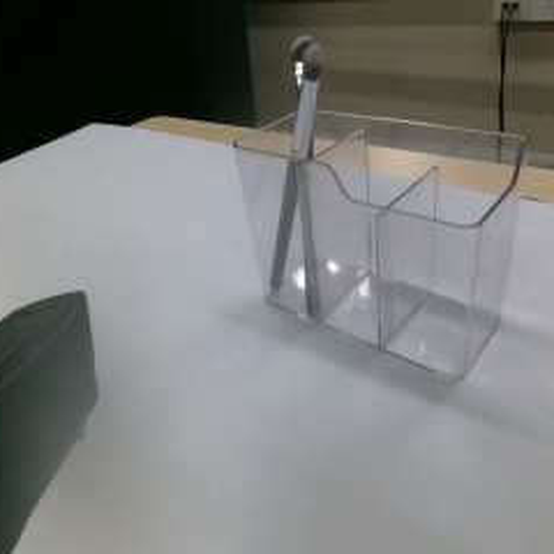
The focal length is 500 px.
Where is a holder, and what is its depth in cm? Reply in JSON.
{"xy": [382, 218], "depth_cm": 21.2}
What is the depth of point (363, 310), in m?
0.252
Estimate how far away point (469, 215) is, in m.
0.247
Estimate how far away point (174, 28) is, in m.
1.144
